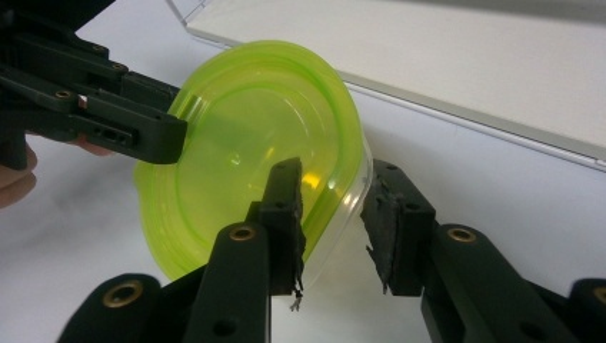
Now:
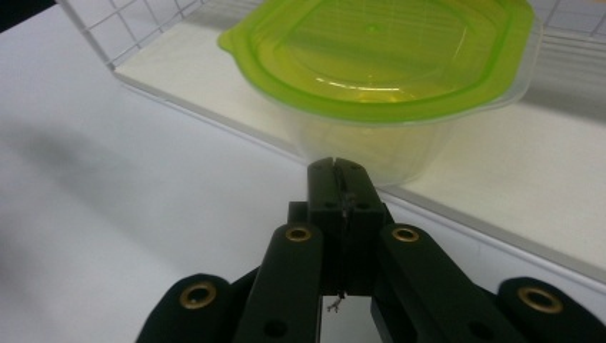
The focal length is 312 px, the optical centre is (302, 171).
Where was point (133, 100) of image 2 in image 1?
[201, 48]
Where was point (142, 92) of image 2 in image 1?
[207, 41]
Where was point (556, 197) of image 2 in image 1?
[522, 86]
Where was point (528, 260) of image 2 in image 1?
[494, 137]
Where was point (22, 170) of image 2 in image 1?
hidden
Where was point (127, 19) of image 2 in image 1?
out of view
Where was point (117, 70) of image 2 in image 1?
[189, 25]
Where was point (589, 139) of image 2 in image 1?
[566, 38]
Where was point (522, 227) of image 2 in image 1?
[487, 109]
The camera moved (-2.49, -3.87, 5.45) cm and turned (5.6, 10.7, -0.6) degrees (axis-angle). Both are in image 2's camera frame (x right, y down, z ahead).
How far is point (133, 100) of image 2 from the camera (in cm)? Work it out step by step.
Match in image 1: (201, 48)
Lens distortion: small
Corrected for the turn = (201, 48) rotated by (-5.6, -10.7, 0.6) degrees = (138, 72)
Shift in y = 72 - 100 = -28 px
Pixels from centre = 72 - 171 = -99 px
Depth = (focal length * move down - pixels from centre * move ahead) / shift = (312 * (-3.87) - (-99) * 5.45) / (-28) = (-1207.44 - (-539.55)) / (-28) = -667.89 / (-28) = 23.9 cm
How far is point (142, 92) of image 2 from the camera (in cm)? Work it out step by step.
Match in image 1: (207, 41)
Lens distortion: small
Corrected for the turn = (207, 41) rotated by (-5.6, -10.7, 0.6) degrees = (145, 66)
Shift in y = 66 - 92 = -26 px
Pixels from centre = 66 - 171 = -105 px
Depth = (focal length * move down - pixels from centre * move ahead) / shift = (312 * (-3.87) - (-105) * 5.45) / (-26) = (-1207.44 - (-572.25)) / (-26) = -635.19 / (-26) = 24.4 cm
